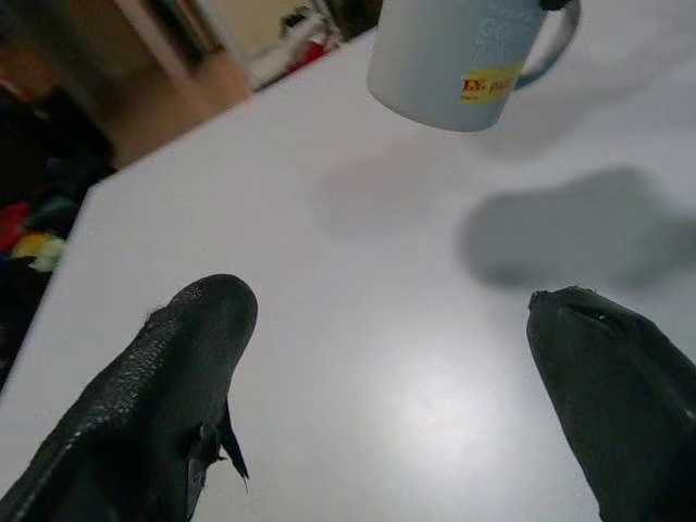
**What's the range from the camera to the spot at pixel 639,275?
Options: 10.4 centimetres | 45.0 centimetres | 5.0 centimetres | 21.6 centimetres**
21.6 centimetres

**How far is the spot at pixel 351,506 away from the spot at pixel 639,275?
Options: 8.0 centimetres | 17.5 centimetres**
17.5 centimetres

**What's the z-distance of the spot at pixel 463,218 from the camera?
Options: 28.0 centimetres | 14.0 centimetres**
28.0 centimetres

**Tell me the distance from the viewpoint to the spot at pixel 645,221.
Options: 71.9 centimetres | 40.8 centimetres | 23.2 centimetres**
23.2 centimetres

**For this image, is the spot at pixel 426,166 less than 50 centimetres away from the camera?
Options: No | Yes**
Yes

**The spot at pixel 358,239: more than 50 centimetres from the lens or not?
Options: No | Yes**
No

